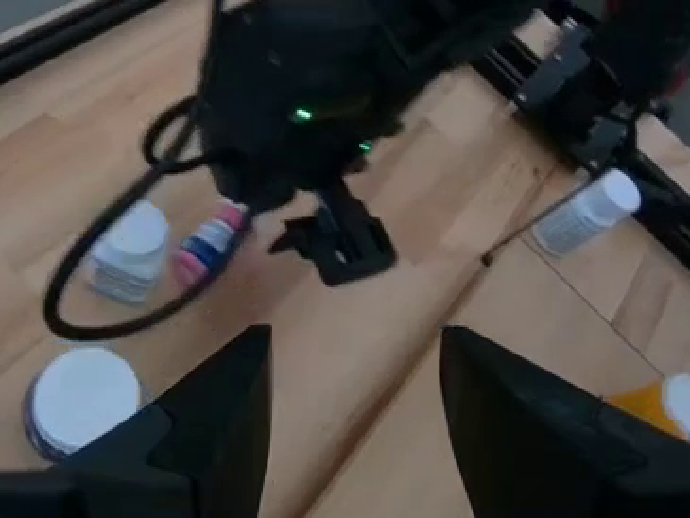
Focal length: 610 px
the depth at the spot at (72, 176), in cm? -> Around 45.8 centimetres.
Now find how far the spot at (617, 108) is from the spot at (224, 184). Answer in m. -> 0.511 metres
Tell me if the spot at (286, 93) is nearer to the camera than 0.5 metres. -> Yep.
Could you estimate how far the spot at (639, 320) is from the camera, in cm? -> That's 65.2 centimetres.
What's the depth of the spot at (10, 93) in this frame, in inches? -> The spot at (10, 93) sits about 18.3 inches away.
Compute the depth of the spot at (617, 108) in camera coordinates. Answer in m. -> Depth: 0.680 metres.
